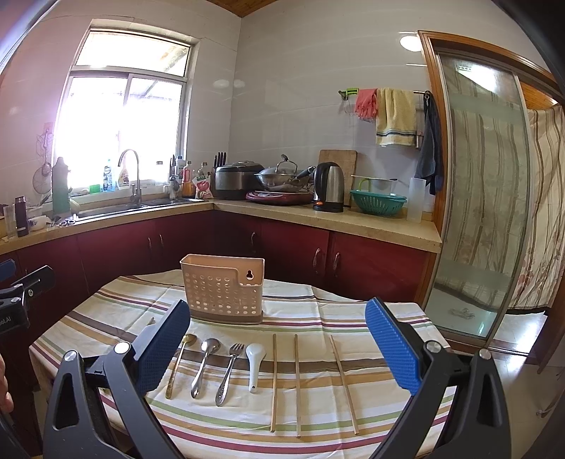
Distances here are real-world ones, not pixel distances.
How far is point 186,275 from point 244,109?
5.776 feet

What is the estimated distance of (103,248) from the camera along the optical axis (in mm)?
734

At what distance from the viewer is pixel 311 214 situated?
0.876 m

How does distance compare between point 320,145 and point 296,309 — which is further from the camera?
point 320,145

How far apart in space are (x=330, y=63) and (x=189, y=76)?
120.7 cm

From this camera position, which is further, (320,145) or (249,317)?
(320,145)

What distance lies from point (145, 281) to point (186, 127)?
4.664ft

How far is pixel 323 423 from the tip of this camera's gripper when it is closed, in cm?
27.1

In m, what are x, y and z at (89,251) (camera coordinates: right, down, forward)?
(-0.808, 0.043, 0.679)

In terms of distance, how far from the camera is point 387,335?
0.087m

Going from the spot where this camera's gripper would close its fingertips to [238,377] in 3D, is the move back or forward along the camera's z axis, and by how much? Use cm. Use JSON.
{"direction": "forward", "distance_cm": 19.7}

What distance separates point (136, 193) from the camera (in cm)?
120.0

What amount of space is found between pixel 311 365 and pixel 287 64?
191.4 cm

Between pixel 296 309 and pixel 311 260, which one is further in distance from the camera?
pixel 311 260

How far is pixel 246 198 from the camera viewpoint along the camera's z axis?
1.225 meters

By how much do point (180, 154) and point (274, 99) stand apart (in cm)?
90.0

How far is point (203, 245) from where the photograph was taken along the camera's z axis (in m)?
1.210

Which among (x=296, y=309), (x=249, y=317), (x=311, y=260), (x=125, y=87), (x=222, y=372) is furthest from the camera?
(x=125, y=87)

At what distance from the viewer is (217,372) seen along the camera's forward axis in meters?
0.333

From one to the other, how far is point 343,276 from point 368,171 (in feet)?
2.393

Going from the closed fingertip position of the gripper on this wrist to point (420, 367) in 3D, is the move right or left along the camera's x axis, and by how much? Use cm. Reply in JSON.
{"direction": "right", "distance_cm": 5.5}

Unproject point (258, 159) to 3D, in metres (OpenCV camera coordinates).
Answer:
(-0.142, -0.671, 1.684)

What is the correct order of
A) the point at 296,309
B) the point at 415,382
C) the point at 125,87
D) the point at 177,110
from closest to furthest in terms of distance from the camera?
the point at 415,382, the point at 296,309, the point at 125,87, the point at 177,110

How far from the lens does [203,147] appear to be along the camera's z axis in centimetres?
168.5

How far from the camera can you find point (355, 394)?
285 mm

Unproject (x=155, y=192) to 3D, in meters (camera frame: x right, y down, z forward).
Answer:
(-0.900, -0.371, 1.415)

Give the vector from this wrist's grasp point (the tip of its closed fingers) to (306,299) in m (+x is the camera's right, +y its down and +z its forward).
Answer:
(0.087, 0.131, 0.477)
